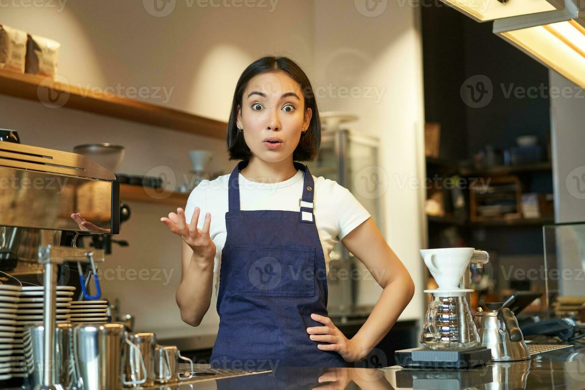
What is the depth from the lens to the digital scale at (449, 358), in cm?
129.2
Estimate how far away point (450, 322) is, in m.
1.33
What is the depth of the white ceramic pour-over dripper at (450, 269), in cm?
132.3
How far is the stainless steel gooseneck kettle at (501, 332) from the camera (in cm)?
148.5
